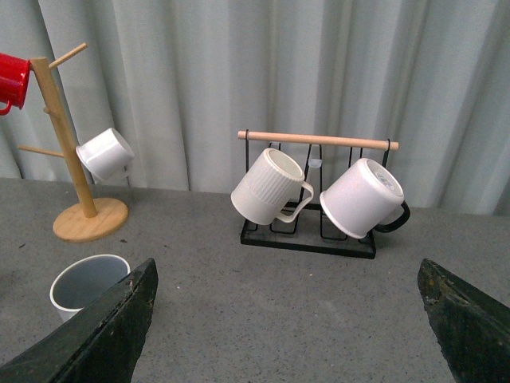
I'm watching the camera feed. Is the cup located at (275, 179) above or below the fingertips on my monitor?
above
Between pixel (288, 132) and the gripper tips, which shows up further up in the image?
pixel (288, 132)
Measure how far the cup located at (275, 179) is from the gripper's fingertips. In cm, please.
about 35.9 cm
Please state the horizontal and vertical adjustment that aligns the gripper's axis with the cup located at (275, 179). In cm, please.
1.9 cm to the right, then 13.8 cm down
